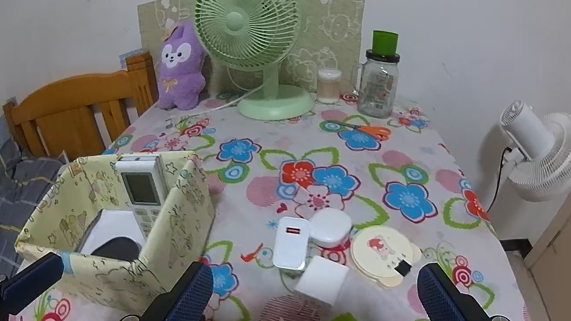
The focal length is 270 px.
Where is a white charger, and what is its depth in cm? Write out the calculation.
Position in the image: (290, 248)
Opposite edges: (287, 271), (296, 217)
Apparent span = sqrt((296 - 287)**2 + (271 - 217)**2) = 55 px
True span ~ 4.9 cm
Distance = focal length * true span / apparent span = 270 * 4.9 / 55 = 24.1 cm
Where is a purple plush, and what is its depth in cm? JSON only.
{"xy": [182, 67], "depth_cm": 53.6}
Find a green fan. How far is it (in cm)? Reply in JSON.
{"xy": [248, 21], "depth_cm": 37.4}
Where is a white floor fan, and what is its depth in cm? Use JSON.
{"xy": [546, 158], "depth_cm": 51.6}
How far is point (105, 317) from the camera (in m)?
0.21
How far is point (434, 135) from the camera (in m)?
0.53
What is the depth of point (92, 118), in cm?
68.2
